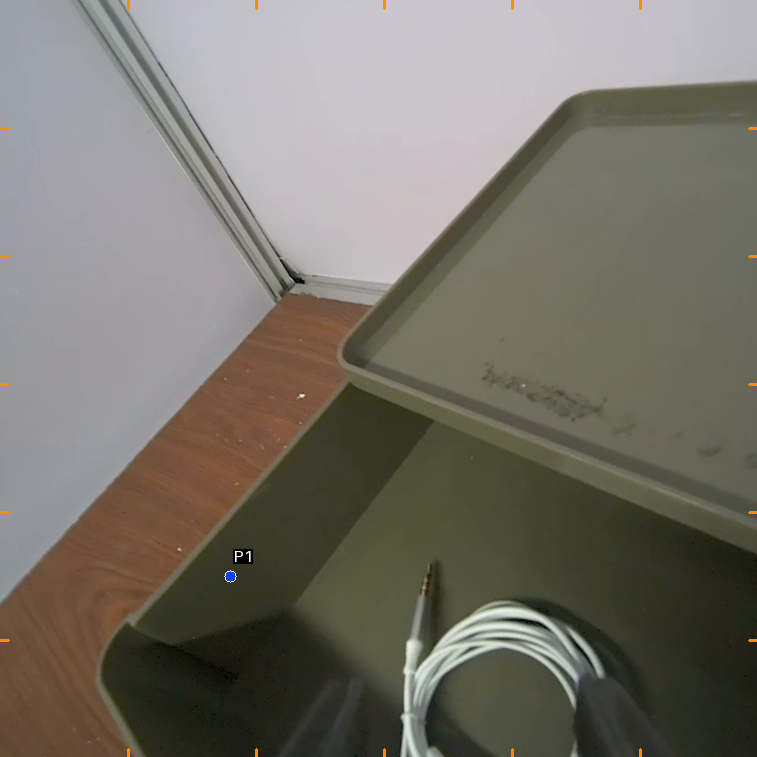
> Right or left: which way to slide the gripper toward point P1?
left
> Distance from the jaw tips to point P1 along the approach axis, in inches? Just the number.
3.1
